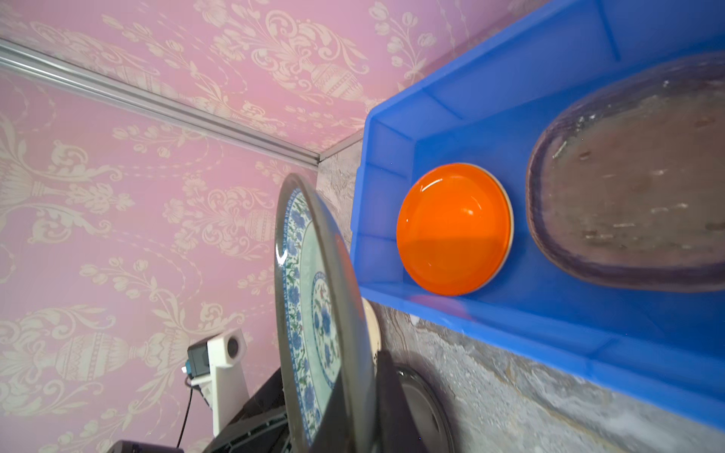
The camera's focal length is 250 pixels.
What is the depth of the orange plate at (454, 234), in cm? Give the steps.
Physical span ≈ 15.1 cm
Opposite edges: (396, 229), (512, 229)
Span in pixels = 512 - 396 = 116 px
Distance from the camera = focal length * physical span / span in pixels = 250 * 15.1 / 116 = 32.5 cm
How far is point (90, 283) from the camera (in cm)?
49.0
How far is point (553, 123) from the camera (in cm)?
23.4
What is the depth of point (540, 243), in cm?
22.9
